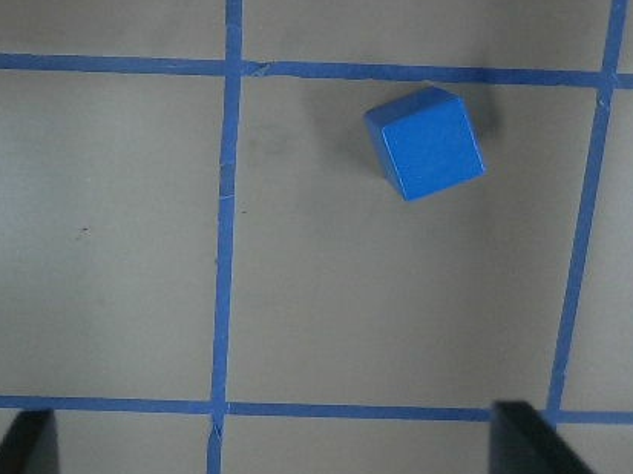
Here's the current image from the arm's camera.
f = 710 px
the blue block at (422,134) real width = 54 mm
